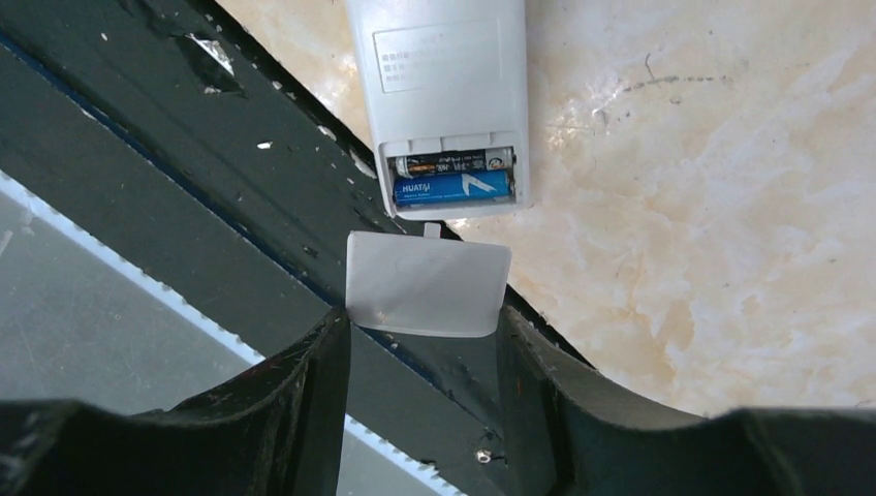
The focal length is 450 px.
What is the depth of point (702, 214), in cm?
17.4
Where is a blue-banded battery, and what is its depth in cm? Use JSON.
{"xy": [442, 188], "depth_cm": 16.6}
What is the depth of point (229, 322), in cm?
21.7
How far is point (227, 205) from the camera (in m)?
0.189
